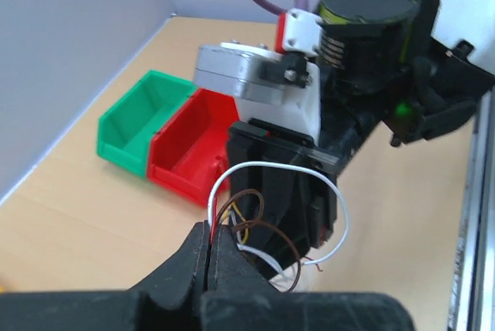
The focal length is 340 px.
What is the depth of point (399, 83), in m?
0.241
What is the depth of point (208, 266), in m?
0.096
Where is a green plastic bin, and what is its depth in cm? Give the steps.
Pixel: (129, 124)
Edge pixels: (114, 162), (165, 74)
Apparent size = √((165 − 114)² + (162 − 74)²) = 102 px
Physical size ≈ 18.1 cm
Depth = focal length × physical size ÷ apparent size = 340 × 18.1 ÷ 102 = 60.3 cm
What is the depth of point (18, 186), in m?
0.620
